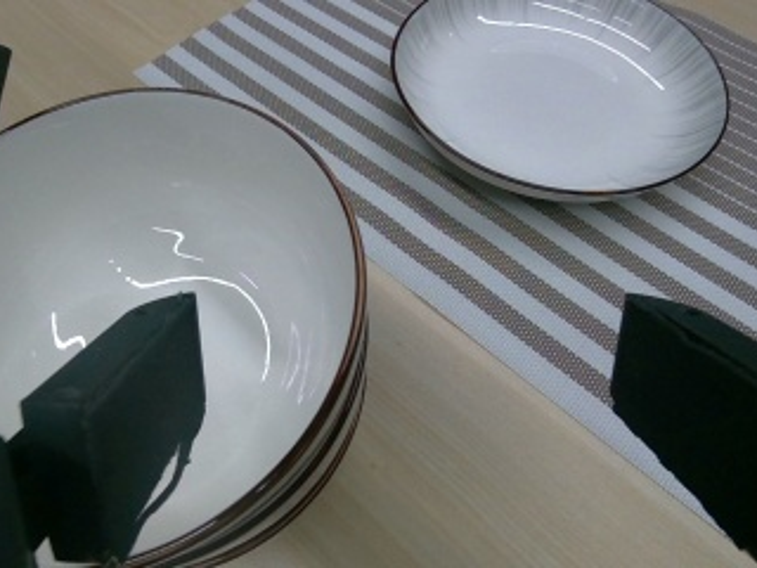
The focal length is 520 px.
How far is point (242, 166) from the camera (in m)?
0.146
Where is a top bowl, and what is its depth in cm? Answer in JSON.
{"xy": [564, 91], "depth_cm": 30.9}
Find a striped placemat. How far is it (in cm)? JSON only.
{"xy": [739, 242], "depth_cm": 26.4}
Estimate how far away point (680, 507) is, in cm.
20.4
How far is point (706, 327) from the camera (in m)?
0.077
